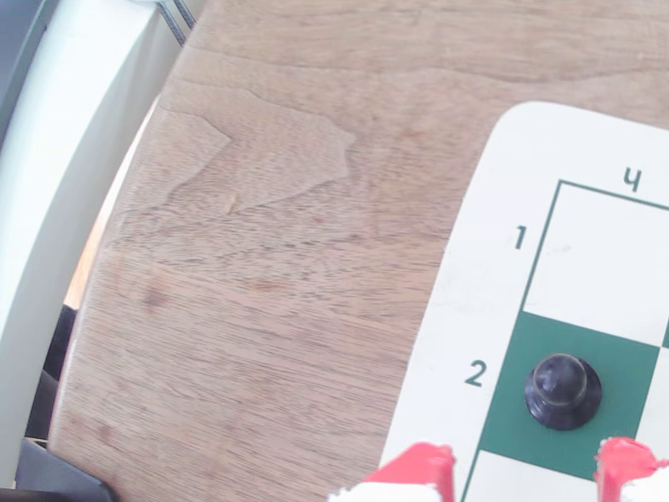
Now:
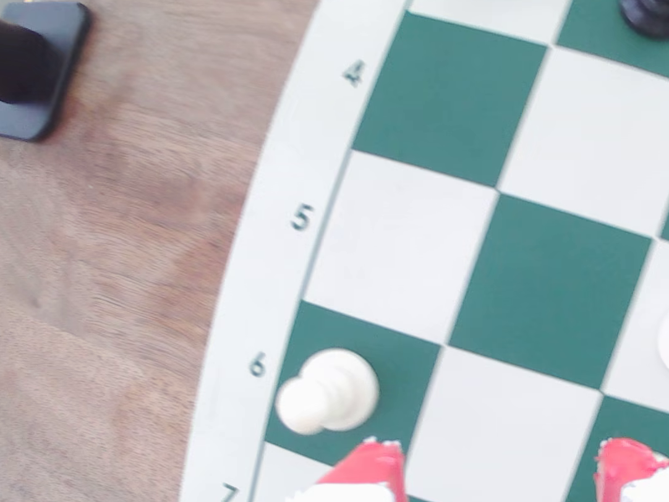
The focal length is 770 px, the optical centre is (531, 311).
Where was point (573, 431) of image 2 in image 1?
out of view
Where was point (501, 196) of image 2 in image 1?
out of view
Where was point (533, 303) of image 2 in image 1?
out of view
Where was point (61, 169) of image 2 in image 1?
out of view
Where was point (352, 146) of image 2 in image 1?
out of view
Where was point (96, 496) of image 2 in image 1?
out of view
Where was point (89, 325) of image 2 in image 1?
out of view
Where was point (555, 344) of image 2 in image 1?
out of view
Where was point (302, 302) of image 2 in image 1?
out of view
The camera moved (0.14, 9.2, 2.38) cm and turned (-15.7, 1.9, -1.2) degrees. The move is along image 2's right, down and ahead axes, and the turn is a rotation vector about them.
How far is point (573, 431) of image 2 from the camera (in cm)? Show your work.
Same point in image 1: out of view, so can't triangulate
Estimated depth ≈ 17.1 cm
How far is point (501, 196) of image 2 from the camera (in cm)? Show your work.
Same point in image 1: out of view, so can't triangulate
Estimated depth ≈ 16.9 cm
